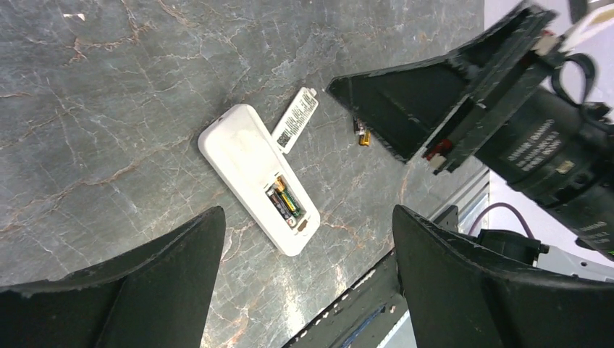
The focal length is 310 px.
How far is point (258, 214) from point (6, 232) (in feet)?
0.458

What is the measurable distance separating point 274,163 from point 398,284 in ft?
0.985

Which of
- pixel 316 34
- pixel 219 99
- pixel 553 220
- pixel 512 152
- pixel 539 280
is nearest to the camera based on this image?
pixel 539 280

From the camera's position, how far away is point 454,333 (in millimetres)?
85

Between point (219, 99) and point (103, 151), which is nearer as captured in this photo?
point (103, 151)

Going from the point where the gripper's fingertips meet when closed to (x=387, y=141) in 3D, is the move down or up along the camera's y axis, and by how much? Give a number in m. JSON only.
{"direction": "up", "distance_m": 0.040}

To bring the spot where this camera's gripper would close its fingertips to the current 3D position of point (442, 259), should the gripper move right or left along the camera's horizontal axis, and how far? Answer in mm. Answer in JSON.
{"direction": "right", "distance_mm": 40}

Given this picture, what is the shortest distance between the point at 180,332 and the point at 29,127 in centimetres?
13.4

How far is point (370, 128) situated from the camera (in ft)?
0.678

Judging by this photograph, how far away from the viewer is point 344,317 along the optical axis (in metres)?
0.361

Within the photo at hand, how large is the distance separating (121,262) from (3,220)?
0.117 meters

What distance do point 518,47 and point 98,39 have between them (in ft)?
0.712

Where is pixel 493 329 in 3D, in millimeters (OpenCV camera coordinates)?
(39, 33, 67)

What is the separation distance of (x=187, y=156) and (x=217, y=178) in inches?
1.07

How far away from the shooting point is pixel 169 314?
0.089 m

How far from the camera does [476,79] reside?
162 mm

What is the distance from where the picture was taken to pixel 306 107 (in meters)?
0.281

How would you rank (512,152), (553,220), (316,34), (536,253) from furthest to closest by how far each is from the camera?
(553,220)
(536,253)
(316,34)
(512,152)

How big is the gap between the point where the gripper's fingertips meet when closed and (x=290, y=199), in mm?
109

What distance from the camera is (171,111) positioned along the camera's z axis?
0.200m

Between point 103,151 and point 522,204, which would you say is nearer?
point 103,151

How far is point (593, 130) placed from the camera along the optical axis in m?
0.170

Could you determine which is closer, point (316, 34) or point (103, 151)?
point (103, 151)

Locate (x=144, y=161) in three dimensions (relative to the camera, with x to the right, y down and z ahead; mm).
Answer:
(-103, -8, 191)

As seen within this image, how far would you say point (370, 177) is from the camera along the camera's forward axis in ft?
1.201

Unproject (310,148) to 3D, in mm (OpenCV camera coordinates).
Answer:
(-2, -25, 292)

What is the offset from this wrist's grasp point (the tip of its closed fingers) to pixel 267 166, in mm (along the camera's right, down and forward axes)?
(-31, -25, 84)
